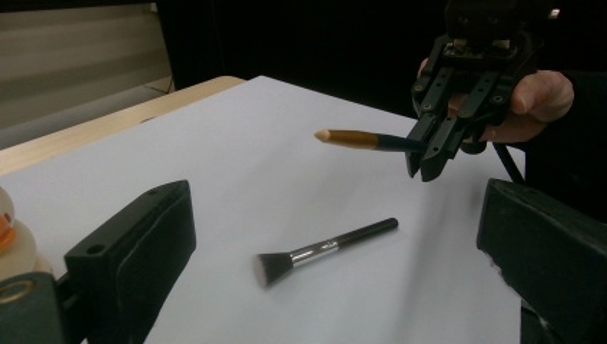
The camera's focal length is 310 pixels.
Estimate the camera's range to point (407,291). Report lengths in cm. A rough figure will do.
25

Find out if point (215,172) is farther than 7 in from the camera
yes

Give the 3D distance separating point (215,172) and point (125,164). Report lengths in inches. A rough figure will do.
4

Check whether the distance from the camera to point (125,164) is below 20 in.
yes

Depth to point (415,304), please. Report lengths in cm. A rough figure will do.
24

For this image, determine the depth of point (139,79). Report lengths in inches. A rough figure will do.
66

